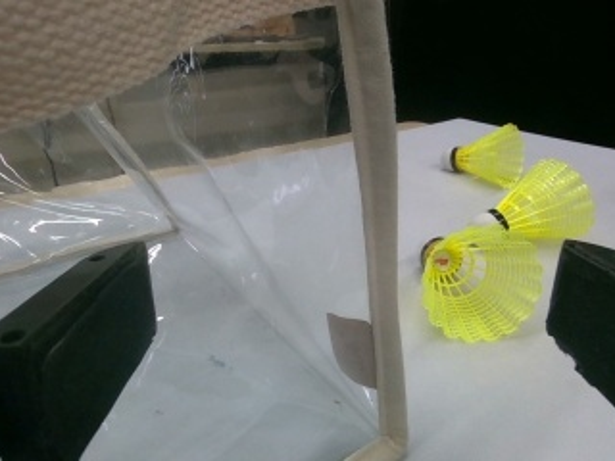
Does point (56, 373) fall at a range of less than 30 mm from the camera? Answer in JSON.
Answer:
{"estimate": false}
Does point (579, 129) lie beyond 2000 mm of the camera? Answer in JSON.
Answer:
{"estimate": false}
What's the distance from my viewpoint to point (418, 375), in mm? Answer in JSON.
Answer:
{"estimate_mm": 200}
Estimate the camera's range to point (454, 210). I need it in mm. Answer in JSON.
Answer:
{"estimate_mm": 380}
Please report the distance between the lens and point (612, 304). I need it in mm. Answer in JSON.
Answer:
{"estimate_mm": 74}
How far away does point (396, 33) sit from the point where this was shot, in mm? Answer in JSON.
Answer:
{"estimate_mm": 1190}
